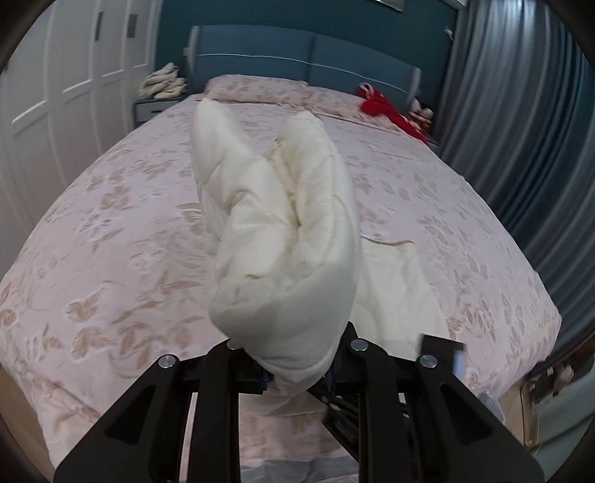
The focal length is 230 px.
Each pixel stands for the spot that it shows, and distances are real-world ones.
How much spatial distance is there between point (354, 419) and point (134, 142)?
0.999 m

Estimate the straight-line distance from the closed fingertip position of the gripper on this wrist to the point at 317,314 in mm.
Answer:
69

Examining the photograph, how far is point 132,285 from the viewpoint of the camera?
297mm

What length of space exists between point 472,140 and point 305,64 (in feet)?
4.824

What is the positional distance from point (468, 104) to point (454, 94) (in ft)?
1.007

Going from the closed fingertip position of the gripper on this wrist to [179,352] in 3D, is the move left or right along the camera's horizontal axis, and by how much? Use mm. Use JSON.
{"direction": "left", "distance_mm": 155}

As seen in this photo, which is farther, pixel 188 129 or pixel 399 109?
pixel 399 109

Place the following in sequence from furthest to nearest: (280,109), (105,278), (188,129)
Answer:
(280,109), (188,129), (105,278)

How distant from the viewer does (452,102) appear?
1.519 metres

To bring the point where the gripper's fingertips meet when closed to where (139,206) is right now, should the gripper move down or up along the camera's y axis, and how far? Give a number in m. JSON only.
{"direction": "up", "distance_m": 0.114}

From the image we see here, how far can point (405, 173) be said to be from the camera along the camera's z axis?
0.852 m

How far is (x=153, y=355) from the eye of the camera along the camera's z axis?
0.233 meters

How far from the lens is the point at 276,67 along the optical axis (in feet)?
4.513

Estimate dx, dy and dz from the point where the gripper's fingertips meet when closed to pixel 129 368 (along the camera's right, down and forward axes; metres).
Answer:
(-0.222, 0.133, 0.076)

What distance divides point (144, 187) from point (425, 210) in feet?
2.706

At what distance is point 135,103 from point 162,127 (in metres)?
1.115

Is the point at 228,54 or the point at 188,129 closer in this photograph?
the point at 188,129

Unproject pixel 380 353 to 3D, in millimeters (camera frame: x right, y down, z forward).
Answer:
(30, 41, 72)

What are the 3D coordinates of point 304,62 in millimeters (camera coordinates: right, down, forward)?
(51, -1393, 1391)

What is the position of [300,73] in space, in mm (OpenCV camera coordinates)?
(25, -1305, 1441)

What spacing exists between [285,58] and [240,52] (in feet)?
1.166

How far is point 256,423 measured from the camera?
0.208 m

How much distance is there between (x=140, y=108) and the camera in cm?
131.3

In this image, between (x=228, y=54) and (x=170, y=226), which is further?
(x=228, y=54)

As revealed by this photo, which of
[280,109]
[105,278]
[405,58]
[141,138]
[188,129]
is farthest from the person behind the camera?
[405,58]

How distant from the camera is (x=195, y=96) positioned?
127.3 cm

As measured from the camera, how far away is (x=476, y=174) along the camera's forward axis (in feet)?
4.369
